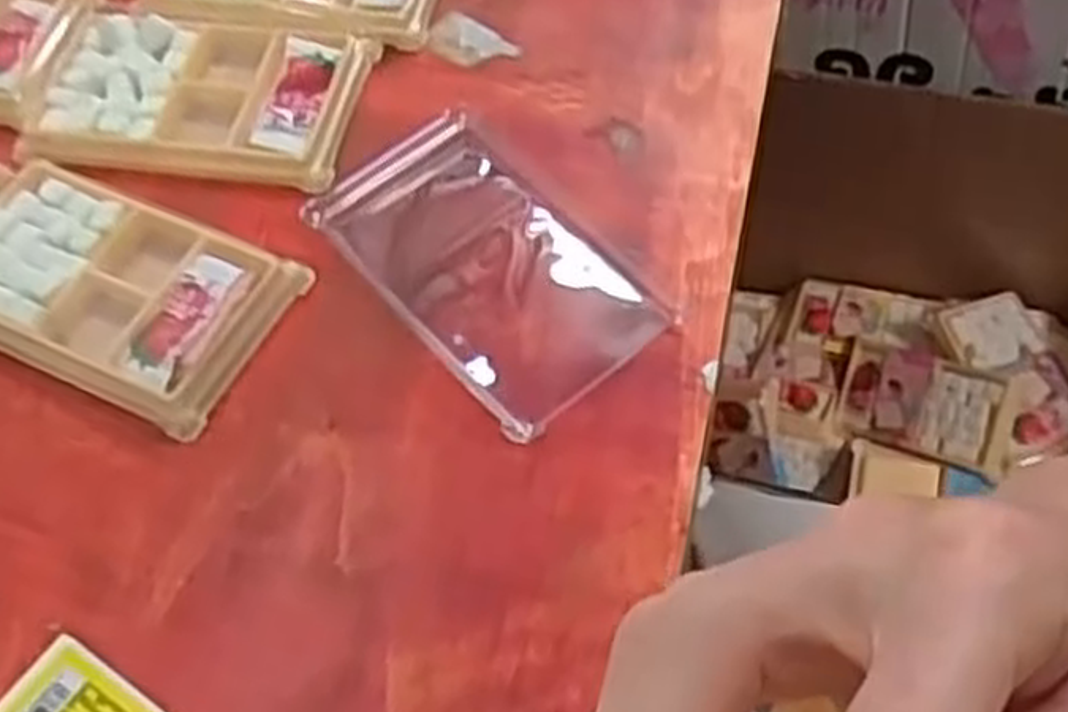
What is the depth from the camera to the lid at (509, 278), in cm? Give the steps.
Edges: (381, 153), (598, 384)
Physical size across the line of sight ≈ 11.9 cm
Apparent size = sqrt((598 - 381)^2 + (384 - 153)^2) = 317 px
Focal length ≈ 1260 px
Depth = focal length * physical size / apparent size = 1260 * 11.9 / 317 = 47.3 cm
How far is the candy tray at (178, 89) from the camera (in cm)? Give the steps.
Edges: (40, 80), (351, 119)
Physical size across the line of sight ≈ 13.0 cm
Apparent size = sqrt((351 - 40)^2 + (119 - 80)^2) = 313 px
Depth = focal length * physical size / apparent size = 1260 * 13.0 / 313 = 52.3 cm
